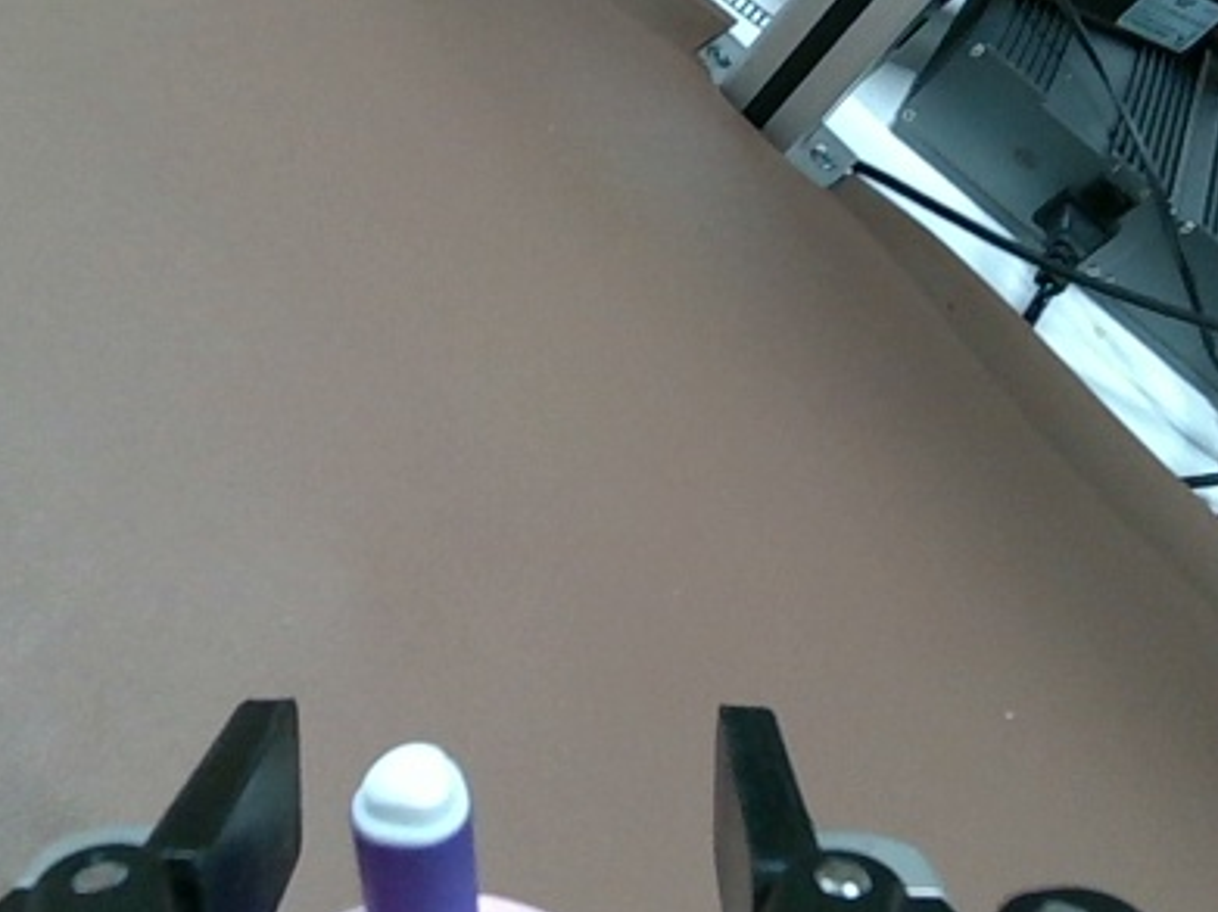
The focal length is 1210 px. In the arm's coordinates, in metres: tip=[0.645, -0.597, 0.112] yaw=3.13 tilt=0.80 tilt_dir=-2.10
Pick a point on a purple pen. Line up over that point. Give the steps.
Purple pen: at (409, 807)
Spot straight below the gripper: (281, 886)
Error right in the image ≈ -0.024 m (measured in the arm's xy plane; from this camera angle, the point appears right of the landing spot)
Error up in the image ≈ -0.012 m (measured in the arm's xy plane; from this camera angle, the point appears above the landing spot)
Image right, in the arm's axes = (cos(yaw), sin(yaw)) = (cos(3.13), sin(3.13)) = (-1.000, 0.012)
Image up, in the arm's axes = (-sin(yaw), cos(yaw)) = (-0.012, -1.000)
Move = error right × image right + error up × image up = -0.024 × (-1.000, 0.012) + (-0.012) × (-0.012, -1.000) = (0.024, 0.012) m
Goal = tip + move = (0.645, -0.597) + (0.024, 0.012) = (0.669, -0.585) m
Distance to move = √(0.024² + 0.012²) = 0.027 m
Lined up before moving (within 0.02 m)? 0.027 ≥ 0.02, so no
